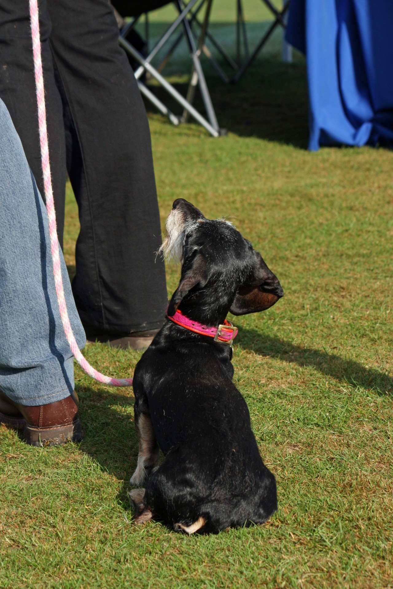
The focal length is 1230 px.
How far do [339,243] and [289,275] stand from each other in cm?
115

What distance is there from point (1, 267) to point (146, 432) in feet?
2.73

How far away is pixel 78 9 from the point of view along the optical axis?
5.66 m

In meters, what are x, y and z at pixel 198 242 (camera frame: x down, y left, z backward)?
(-0.20, -0.01, -4.63)

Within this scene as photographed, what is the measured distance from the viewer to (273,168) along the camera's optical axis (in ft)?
44.3

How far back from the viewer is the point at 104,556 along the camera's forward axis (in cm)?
387

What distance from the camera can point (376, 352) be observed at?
21.2ft

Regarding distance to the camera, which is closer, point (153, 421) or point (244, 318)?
point (153, 421)

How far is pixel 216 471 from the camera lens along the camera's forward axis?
384 centimetres

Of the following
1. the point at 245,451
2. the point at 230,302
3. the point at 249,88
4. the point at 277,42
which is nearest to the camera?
the point at 245,451

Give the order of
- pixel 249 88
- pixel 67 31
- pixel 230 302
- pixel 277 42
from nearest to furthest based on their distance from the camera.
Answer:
1. pixel 230 302
2. pixel 67 31
3. pixel 249 88
4. pixel 277 42

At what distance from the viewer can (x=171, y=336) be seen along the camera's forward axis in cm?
462

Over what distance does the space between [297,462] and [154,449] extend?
576 millimetres

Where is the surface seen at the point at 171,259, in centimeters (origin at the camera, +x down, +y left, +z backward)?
(-15, 11, -530)

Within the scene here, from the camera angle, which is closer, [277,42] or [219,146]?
[219,146]

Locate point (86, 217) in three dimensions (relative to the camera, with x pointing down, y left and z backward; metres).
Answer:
(-0.40, 0.57, -6.36)

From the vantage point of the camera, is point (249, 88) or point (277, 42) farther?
point (277, 42)

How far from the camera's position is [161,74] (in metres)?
27.5

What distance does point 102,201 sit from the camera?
20.6 ft

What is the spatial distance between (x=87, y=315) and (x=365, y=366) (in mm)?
1566

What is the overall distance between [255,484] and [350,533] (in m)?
0.35

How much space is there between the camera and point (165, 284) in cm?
668

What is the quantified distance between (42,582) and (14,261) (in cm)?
143
